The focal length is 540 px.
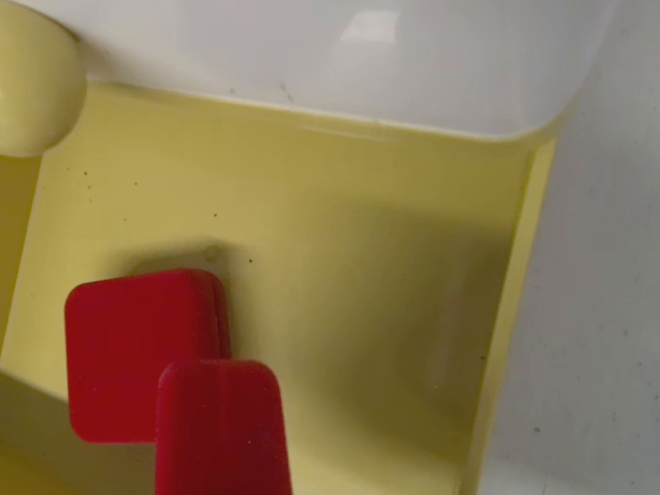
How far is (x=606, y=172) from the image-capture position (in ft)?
0.57

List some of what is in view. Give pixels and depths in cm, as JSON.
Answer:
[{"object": "red box", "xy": [222, 446], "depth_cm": 9.0}]

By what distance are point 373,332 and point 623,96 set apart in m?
0.09

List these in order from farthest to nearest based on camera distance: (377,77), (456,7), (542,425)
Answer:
(542,425) > (377,77) > (456,7)

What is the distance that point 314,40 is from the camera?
8.1cm

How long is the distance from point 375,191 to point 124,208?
0.10 metres

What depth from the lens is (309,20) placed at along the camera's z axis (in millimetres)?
76

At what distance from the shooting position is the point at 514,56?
0.08 meters

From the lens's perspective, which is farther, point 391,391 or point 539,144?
point 391,391

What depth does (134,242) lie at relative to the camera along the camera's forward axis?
0.648ft

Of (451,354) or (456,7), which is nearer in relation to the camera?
(456,7)

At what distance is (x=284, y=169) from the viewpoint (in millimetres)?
189

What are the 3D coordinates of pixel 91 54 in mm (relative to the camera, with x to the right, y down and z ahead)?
(-52, -40, 109)

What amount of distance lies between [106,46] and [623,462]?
0.16 m

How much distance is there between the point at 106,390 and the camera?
16.7 centimetres

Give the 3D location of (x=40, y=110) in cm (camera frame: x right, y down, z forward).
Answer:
(-5.4, -2.4, 9.1)

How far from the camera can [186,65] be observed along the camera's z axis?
105 millimetres

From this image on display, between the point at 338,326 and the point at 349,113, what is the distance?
0.278 ft
